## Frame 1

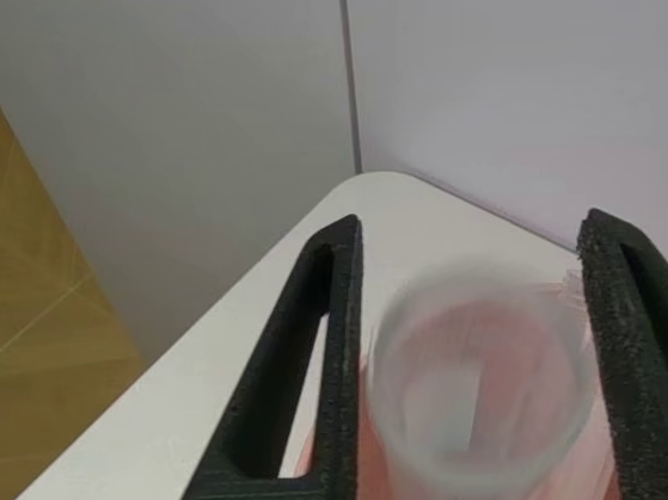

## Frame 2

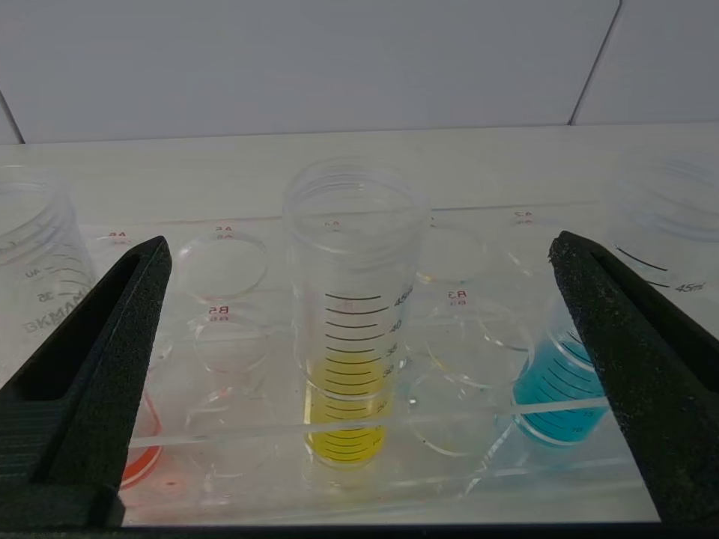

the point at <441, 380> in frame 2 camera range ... 8.6 in
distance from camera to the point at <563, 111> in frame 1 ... 11.4 in
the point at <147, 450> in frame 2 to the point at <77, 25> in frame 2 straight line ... 10.1 in
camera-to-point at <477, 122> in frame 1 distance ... 12.8 in
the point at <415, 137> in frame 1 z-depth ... 14.1 in
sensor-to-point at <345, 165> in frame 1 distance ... 16.2 in
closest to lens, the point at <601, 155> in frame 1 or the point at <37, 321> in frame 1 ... The point at <601, 155> in frame 1
